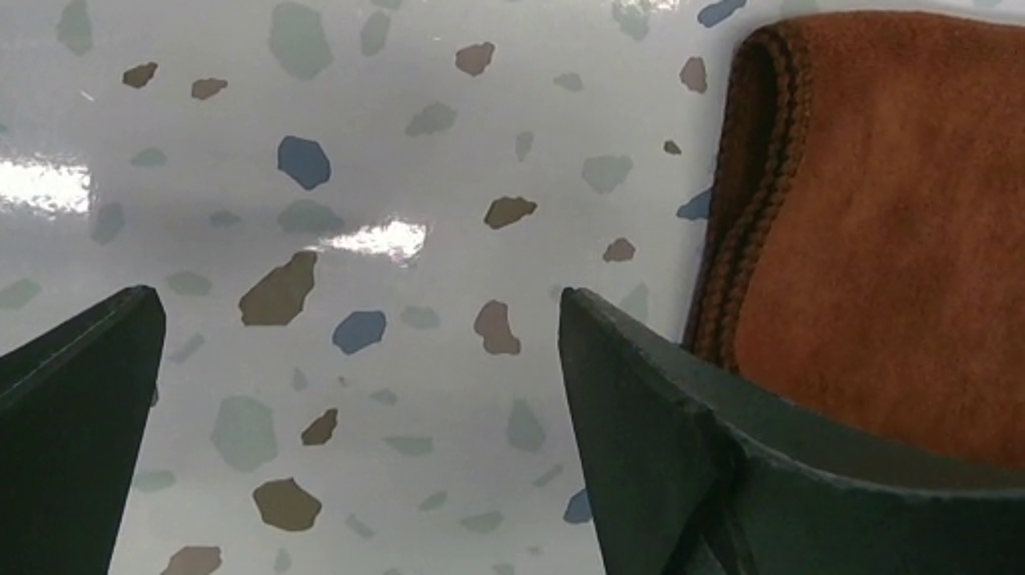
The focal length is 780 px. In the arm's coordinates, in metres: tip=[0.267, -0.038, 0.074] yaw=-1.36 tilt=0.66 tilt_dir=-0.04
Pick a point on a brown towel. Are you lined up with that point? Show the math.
Brown towel: pixel (860, 292)
Going straight down, the gripper lands at: (321, 217)
Error right in the image ≈ 0.164 m
Error up in the image ≈ -0.028 m
Image right, in the arm's axes = (cos(yaw), sin(yaw)) = (cos(-1.36), sin(-1.36)) = (0.209, -0.978)
Image up, in the arm's axes = (-sin(yaw), cos(yaw)) = (0.978, 0.209)
Move = error right × image right + error up × image up = 0.164 × (0.209, -0.978) + (-0.028) × (0.978, 0.209) = (0.007, -0.166) m
Goal = tip + move = (0.267, -0.038) + (0.007, -0.166) = (0.274, -0.204) m
Length of the move = √(0.007² + (-0.166)²) = 0.166 m
Lined up (within 0.02 m)? 0.166 ≥ 0.02, so no
